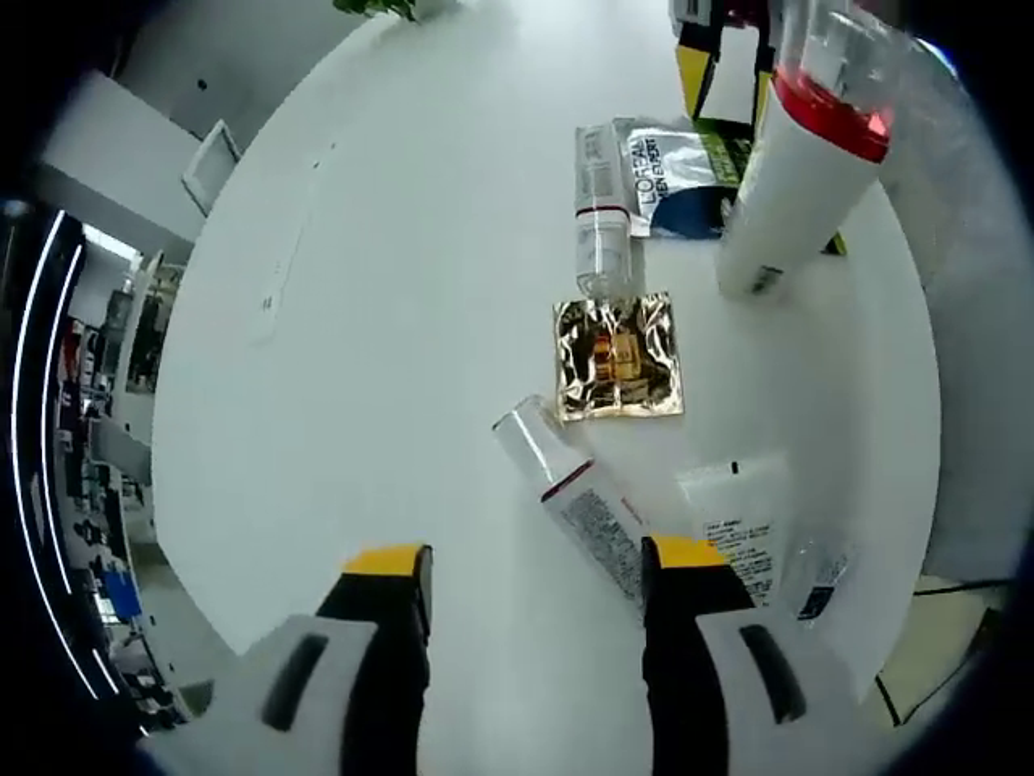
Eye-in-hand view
The physical width of the gold foil sachet comes out to 62 mm.
The distance from the camera to the gold foil sachet is 171 mm.
